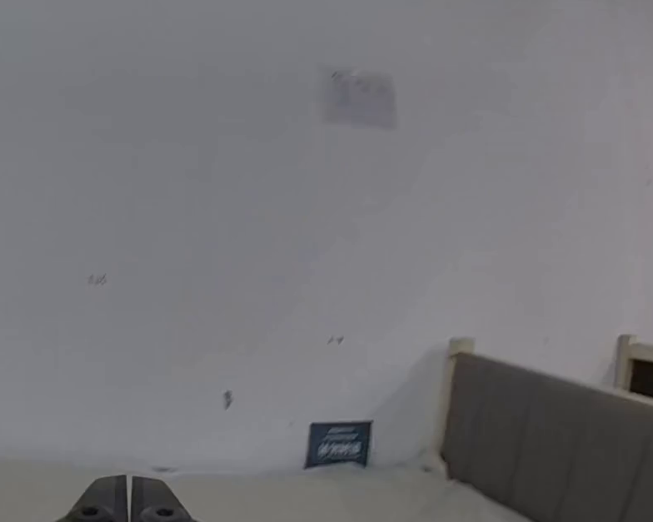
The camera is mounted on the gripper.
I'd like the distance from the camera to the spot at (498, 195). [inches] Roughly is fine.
Roughly 56 in
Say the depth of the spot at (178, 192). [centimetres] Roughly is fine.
Roughly 111 cm
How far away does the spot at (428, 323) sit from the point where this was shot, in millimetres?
Roughly 1318 mm
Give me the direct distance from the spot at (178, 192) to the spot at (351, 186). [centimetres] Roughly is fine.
Roughly 45 cm
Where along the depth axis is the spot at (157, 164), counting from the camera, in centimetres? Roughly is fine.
Roughly 109 cm
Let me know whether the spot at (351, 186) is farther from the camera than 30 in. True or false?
True
